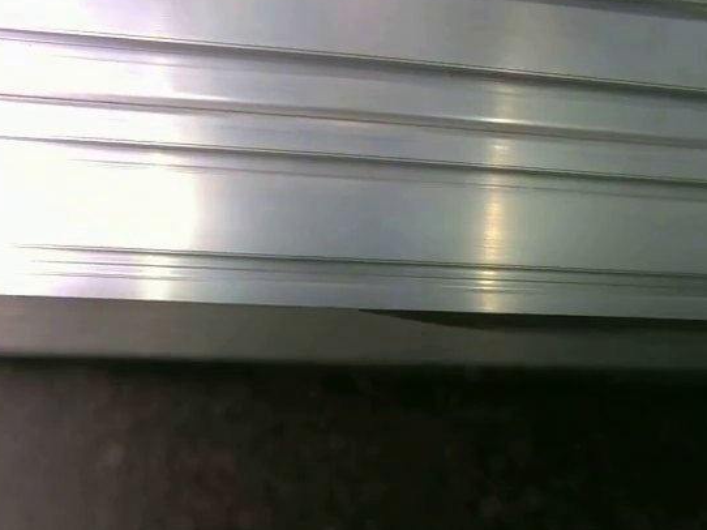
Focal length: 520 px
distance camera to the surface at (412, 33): 20.5 cm
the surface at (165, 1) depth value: 19.5 cm
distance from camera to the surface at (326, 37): 20.1 cm
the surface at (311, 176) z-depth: 22.8 cm
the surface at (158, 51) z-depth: 19.8 cm
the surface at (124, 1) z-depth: 19.3 cm
